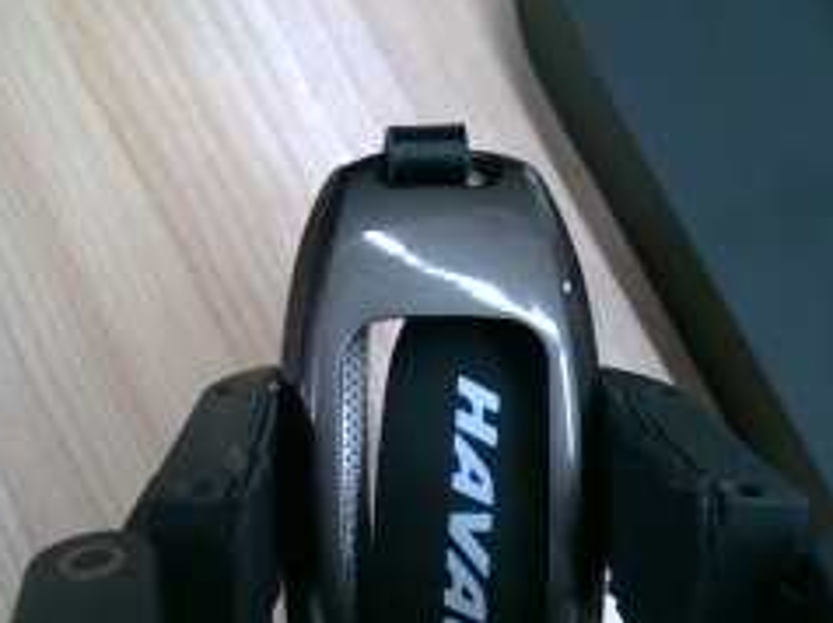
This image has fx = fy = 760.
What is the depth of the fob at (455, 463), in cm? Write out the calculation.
Physical size ≈ 3.2 cm
Endpoints: (292, 463), (582, 463)
Apparent size = 582 - 292 = 290 px
Distance = focal length · physical size / apparent size = 760 · 3.2 / 290 = 8.4 cm
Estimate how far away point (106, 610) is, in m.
0.06
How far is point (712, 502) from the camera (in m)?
0.07
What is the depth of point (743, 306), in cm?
20.9
